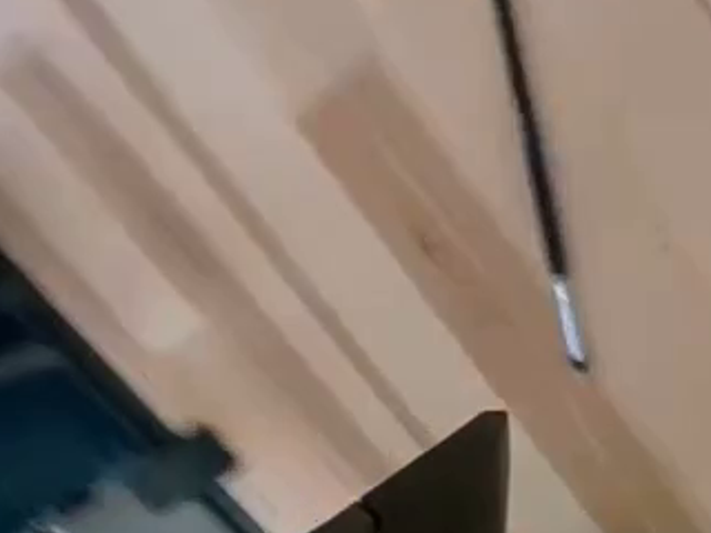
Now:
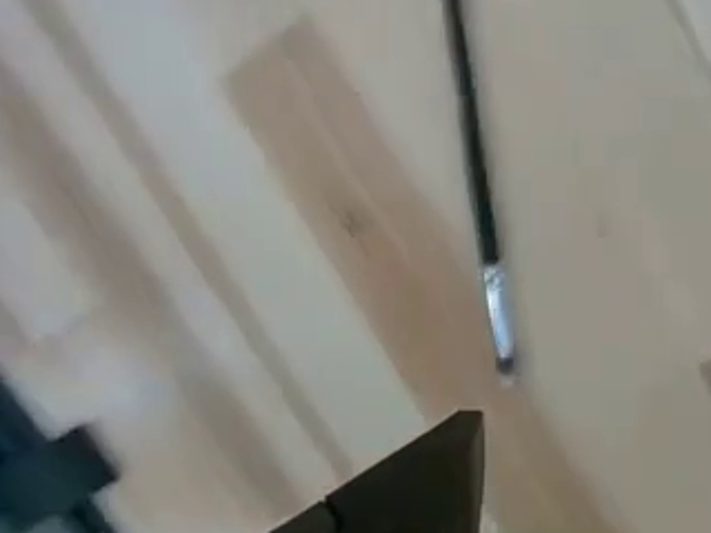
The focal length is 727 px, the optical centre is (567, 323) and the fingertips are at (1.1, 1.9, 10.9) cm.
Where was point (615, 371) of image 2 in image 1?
[678, 364]
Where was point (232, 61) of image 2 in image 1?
[304, 97]
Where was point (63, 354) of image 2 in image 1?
[176, 364]
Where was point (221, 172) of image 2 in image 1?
[302, 200]
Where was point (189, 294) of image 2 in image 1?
[283, 309]
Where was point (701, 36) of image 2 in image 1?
out of view
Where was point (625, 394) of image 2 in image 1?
[688, 383]
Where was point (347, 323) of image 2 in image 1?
[430, 331]
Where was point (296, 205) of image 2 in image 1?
[375, 229]
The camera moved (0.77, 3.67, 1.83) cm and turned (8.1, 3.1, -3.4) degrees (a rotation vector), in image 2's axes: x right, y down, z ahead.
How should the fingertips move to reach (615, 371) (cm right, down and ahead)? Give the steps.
Same point in image 1: (678, 364)
Lens distortion: small
Corrected for the turn = (678, 364) rotated by (-8.1, -3.1, 3.4) degrees = (634, 473)
Disparity in y = 473 - 371 = 102 px
Pixels from centre = 473 - 323 = 150 px
Depth = (focal length * move down - pixels from centre * move ahead) / disparity = (727 * 3.67 - 150 * 1.83) / 102 = (2668.09 - 274.5) / 102 = 2393.59 / 102 = 23.5 cm
Right of the camera = (x - centre x) * depth / focal length = (615 - 567) * 23.5 / 727 = 1.6 cm
Down from the camera = (y - centre y) * depth / focal length = (371 - 323) * 23.5 / 727 = 1.6 cm
From the fingertips = (right, down, depth) - fingertips = (1.6, 1.6, 23.5) - (1.1, 1.9, 10.9) = (0.5, -0.3, 12.6) cm
Would the fingertips close on that exact spot? no
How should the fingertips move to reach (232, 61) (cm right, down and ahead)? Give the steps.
Same point in image 1: (304, 97)
Lens distortion: small
Corrected for the turn = (304, 97) rotated by (-8.1, -3.1, 3.4) degrees = (279, 186)
Disparity in y = 186 - 61 = 125 px
Pixels from centre = 186 - 323 = -137 px
Depth = (focal length * move down - pixels from centre * move ahead) / disparity = (727 * 3.67 - (-137) * 1.83) / 125 = (2668.09 - (-250.71)) / 125 = 2918.8 / 125 = 23.4 cm
Right of the camera = (x - centre x) * depth / focal length = (232 - 567) * 23.4 / 727 = -10.8 cm
Down from the camera = (y - centre y) * depth / focal length = (61 - 323) * 23.4 / 727 = -8.4 cm
From the fingertips = (right, down, depth) - fingertips = (-10.8, -8.4, 23.4) - (1.1, 1.9, 10.9) = (-11.9, -10.3, 12.5) cm
Would the fingertips close on that exact spot? no
